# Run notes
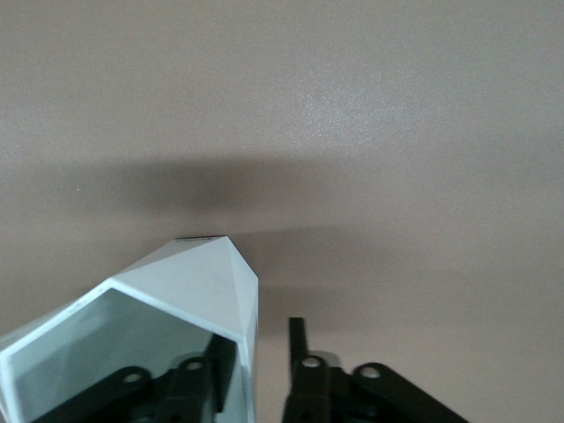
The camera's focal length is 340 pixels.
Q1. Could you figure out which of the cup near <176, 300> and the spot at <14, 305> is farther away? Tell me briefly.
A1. the spot at <14, 305>

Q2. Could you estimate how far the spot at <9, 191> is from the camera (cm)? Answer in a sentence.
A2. I'd estimate 20.1 centimetres.

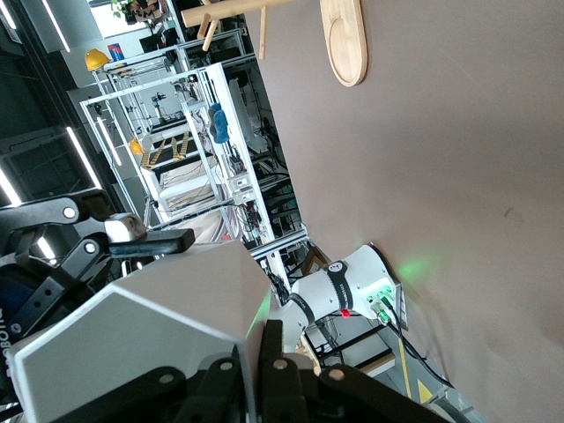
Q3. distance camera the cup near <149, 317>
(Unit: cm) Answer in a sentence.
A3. The cup near <149, 317> sits about 15.6 centimetres away.

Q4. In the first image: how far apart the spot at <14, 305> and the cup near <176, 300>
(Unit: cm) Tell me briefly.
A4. About 16.5 centimetres, straight-line.

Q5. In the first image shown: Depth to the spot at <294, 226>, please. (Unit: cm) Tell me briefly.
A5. Looks like 20.2 centimetres.

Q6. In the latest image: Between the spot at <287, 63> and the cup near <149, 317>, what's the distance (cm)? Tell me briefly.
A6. Looks like 104.8 centimetres.

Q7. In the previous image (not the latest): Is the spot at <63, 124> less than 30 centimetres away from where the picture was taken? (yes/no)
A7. Yes.

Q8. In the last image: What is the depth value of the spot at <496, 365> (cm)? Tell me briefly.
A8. Around 61.1 centimetres.

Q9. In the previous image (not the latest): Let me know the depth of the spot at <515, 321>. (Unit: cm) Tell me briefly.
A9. Looks like 21.2 centimetres.

